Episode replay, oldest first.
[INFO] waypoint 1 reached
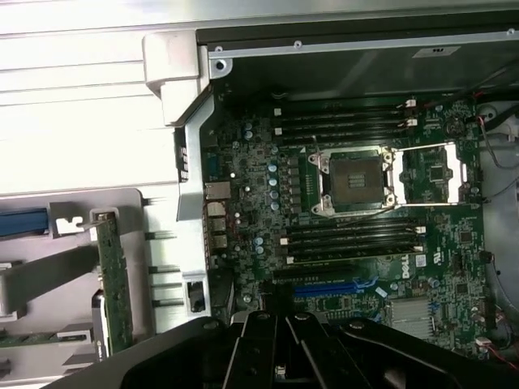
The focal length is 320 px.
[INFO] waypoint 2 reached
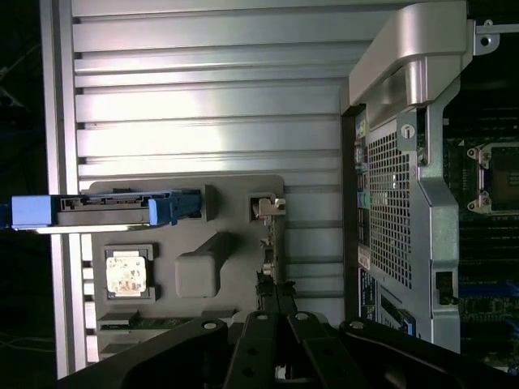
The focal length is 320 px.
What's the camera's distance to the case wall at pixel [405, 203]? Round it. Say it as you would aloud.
twenty-two centimetres
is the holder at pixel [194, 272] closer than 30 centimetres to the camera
yes
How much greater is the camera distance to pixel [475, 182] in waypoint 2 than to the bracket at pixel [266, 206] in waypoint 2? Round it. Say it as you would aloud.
ten centimetres
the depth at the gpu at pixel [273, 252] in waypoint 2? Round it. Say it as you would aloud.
twenty-eight centimetres
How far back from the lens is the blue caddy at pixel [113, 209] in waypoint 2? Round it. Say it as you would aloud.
twenty-one centimetres
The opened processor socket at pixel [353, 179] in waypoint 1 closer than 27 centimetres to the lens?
no
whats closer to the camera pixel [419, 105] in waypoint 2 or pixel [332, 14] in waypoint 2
pixel [419, 105] in waypoint 2
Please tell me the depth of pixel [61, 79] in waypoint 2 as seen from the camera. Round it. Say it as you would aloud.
thirty-seven centimetres
